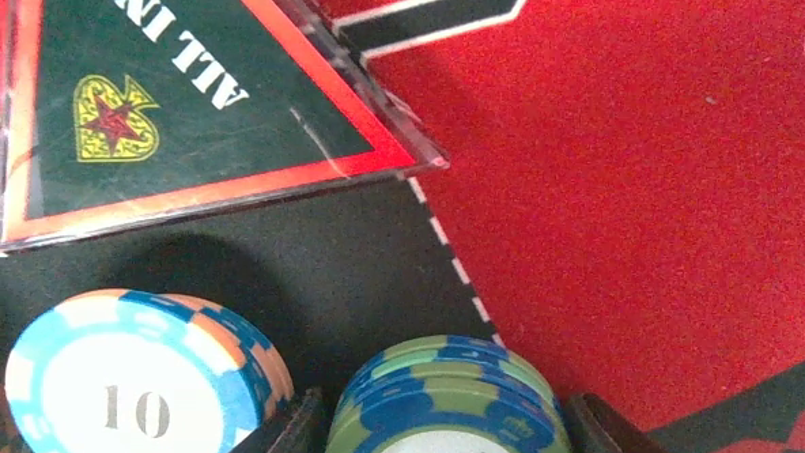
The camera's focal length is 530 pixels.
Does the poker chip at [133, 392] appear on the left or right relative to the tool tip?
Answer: left
